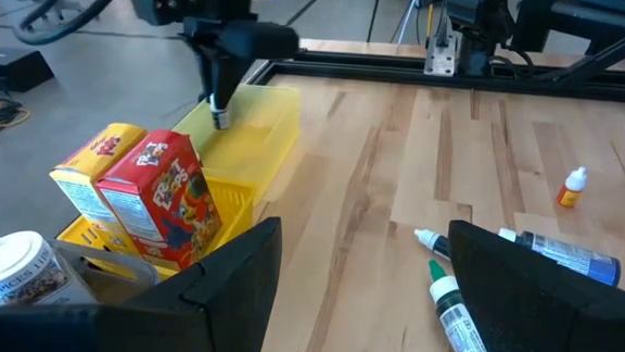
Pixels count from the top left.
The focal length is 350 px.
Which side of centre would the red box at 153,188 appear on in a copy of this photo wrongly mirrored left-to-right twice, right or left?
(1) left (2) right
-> 1
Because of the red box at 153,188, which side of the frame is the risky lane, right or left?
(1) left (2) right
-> 1
